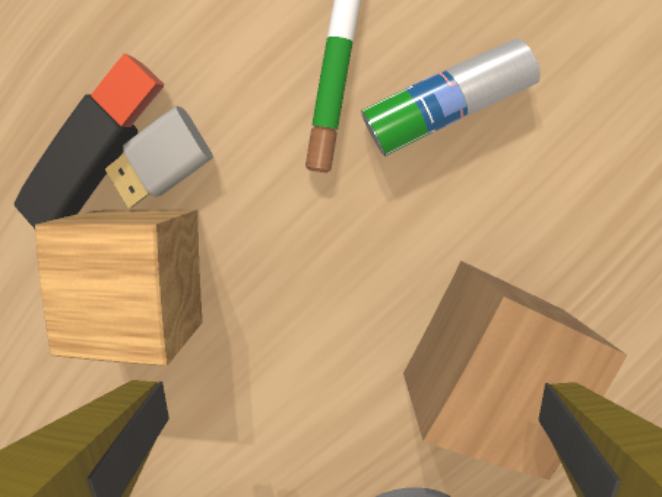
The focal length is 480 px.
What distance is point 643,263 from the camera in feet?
0.457

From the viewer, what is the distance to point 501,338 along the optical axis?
103mm

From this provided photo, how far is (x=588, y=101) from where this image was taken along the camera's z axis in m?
0.131

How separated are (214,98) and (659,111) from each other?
0.143 m

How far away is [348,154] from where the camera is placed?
13.6cm

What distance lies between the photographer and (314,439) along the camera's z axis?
0.499 ft

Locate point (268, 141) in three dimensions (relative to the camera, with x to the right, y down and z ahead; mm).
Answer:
(-18, -31, 135)

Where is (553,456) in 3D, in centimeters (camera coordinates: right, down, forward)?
(5.8, 5.5, 10.9)

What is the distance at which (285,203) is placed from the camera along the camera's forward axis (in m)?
0.138

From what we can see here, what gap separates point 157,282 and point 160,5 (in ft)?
0.280

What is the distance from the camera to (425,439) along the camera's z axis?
108 millimetres

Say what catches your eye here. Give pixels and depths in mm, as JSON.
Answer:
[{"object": "pen", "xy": [339, 41], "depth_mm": 123}, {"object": "plug", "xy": [158, 157], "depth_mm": 126}, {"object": "battery", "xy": [450, 95], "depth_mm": 118}, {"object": "block", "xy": [500, 370], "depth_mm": 104}, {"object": "cube", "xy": [120, 284], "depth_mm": 107}]

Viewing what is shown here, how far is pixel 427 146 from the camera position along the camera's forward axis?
135 millimetres
